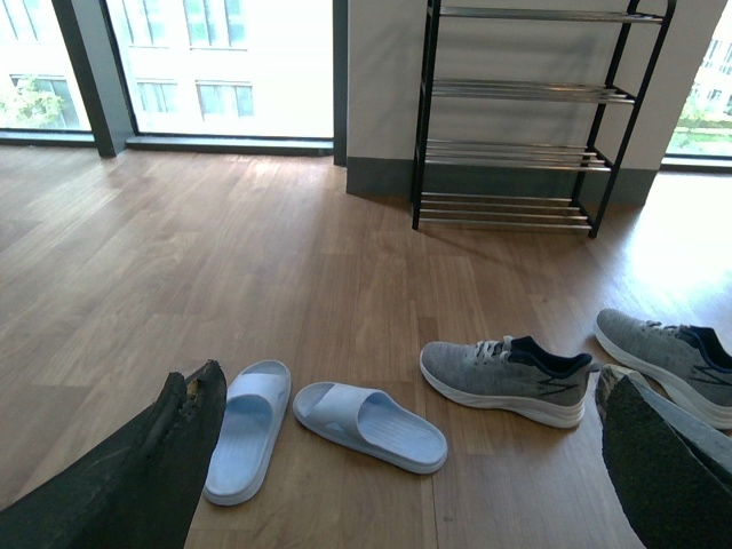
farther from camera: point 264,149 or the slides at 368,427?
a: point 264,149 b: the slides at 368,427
a: point 264,149
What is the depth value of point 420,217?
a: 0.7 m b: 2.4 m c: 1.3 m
c: 1.3 m
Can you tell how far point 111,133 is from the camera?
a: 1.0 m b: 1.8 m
b: 1.8 m
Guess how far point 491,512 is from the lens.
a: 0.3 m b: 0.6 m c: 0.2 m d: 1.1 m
b: 0.6 m
